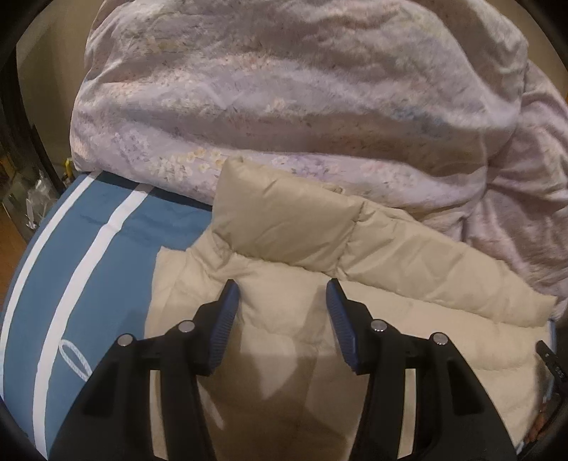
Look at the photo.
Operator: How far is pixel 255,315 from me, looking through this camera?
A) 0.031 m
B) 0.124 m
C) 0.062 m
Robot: B
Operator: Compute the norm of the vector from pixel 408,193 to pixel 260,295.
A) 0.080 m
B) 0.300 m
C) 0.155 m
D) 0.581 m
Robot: C
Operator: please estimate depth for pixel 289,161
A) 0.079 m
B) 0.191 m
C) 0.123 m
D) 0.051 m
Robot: B
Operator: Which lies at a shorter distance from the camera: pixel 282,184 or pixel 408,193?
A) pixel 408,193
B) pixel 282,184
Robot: B
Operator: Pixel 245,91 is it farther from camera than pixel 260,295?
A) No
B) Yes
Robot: B
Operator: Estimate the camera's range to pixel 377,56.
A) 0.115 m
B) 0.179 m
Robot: A
